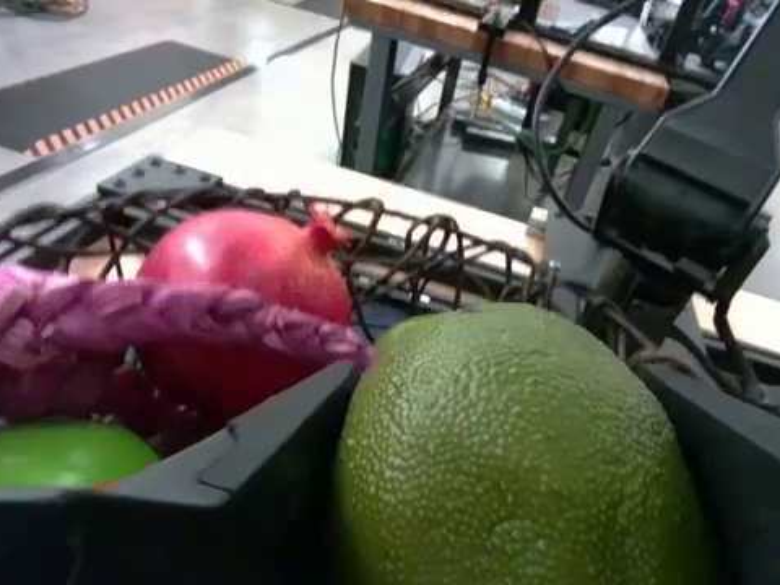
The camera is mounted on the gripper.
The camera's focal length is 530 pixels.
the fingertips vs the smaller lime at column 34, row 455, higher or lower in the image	Higher
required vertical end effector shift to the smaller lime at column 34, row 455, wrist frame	Down by 4 cm
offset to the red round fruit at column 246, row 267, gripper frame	Left by 8 cm, up by 0 cm and forward by 7 cm
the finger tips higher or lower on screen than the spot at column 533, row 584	Higher
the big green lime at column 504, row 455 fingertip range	4 cm
